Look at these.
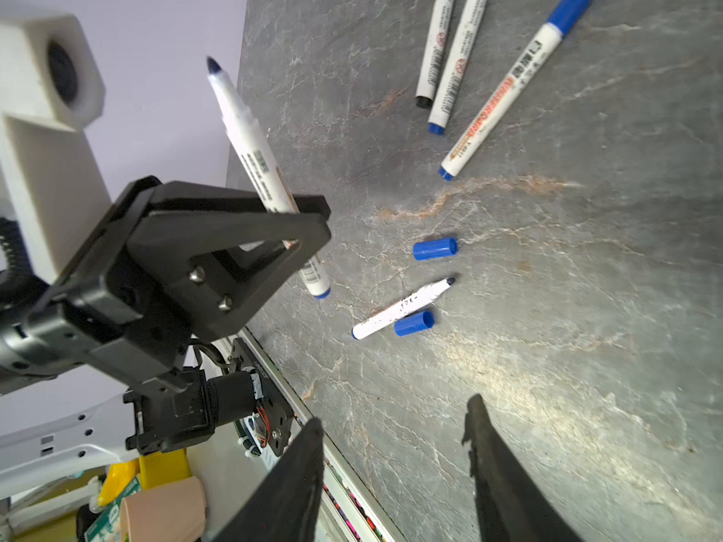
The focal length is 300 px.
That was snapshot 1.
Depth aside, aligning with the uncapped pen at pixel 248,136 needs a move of 2.3 inches left and 2.9 inches up.
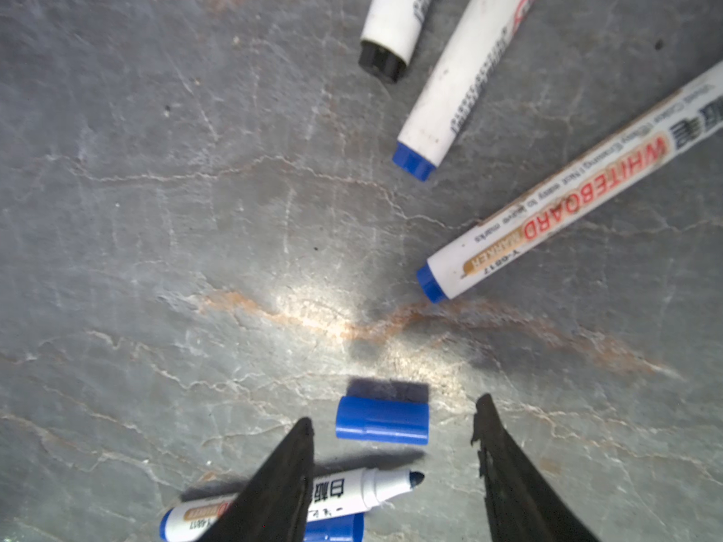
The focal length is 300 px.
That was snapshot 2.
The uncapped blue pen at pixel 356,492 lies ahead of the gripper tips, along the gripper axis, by 0.3 inches.
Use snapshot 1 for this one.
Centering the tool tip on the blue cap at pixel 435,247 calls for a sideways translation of 1.2 inches right.
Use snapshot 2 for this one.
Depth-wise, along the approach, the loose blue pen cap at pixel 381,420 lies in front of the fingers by 0.5 inches.
